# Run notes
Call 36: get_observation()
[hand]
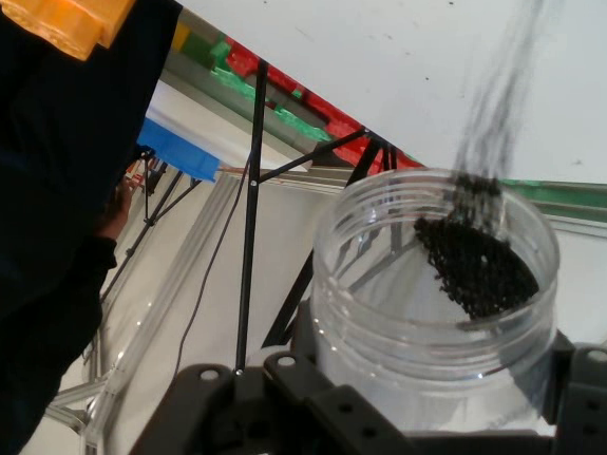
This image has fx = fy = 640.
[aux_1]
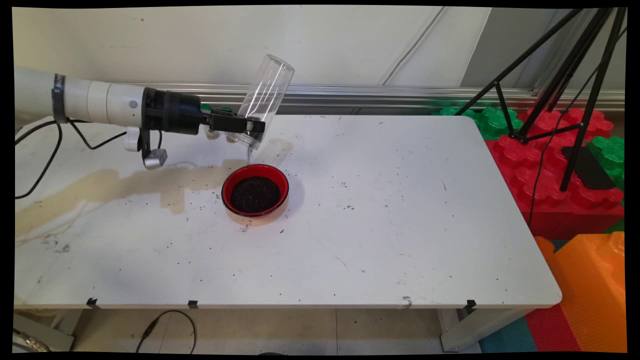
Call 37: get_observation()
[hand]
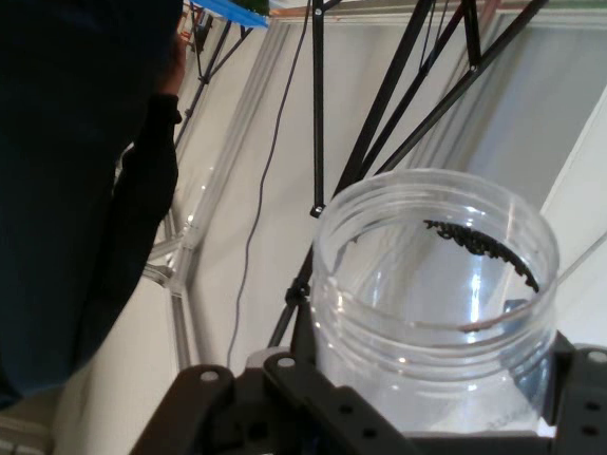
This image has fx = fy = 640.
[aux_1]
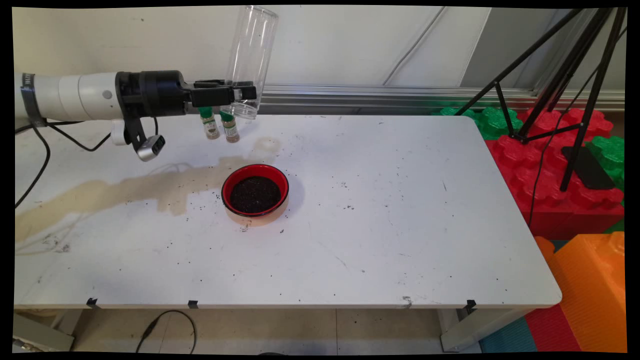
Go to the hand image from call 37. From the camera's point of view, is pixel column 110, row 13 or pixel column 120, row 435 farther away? pixel column 120, row 435
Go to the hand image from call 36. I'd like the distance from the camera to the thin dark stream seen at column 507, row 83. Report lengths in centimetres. 50.5
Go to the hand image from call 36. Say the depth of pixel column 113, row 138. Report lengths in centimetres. 95.2
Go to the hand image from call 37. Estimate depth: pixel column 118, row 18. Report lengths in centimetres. 85.3
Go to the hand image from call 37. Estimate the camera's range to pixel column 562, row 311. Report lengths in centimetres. 82.2
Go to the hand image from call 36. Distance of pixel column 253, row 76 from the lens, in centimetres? 107.6
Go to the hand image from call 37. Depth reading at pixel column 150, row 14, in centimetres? 89.4
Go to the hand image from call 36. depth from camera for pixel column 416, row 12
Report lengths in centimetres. 47.0
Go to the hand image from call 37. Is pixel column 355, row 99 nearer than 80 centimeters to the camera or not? no
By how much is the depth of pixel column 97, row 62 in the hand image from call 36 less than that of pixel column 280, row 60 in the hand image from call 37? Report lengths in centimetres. 172.6
